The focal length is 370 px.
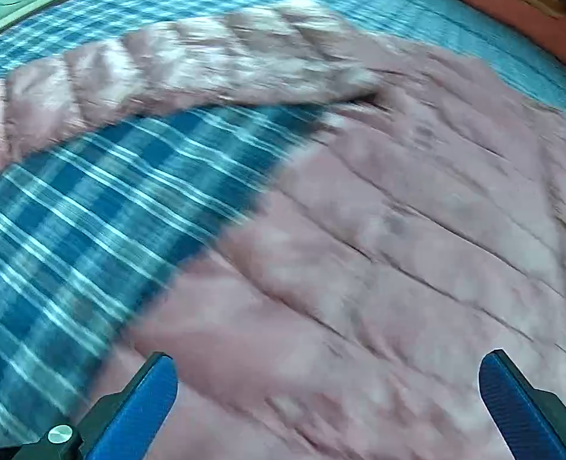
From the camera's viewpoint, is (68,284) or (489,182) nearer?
(68,284)

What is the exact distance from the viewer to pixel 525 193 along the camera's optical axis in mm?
290

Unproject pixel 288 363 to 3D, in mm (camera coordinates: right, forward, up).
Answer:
(2, 163, -61)

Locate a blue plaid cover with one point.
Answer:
(2,286)

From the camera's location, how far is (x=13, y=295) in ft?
0.532

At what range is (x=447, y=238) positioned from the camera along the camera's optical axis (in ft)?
0.751

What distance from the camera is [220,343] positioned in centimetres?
16.0

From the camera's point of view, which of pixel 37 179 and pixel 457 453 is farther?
pixel 37 179

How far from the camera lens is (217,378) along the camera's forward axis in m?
0.151

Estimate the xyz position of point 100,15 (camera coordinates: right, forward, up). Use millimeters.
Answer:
(-222, 344, 254)

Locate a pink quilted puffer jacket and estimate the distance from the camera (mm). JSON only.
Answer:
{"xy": [389, 286], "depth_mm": 200}

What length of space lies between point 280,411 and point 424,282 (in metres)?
0.114

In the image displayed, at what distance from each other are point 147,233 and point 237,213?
5.6 cm

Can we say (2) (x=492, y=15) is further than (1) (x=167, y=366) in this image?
Yes

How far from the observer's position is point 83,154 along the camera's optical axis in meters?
0.224

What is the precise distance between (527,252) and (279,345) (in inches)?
8.28

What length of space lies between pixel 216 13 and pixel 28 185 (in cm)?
31.2

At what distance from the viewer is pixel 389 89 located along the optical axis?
307 millimetres

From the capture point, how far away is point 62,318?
0.164 metres
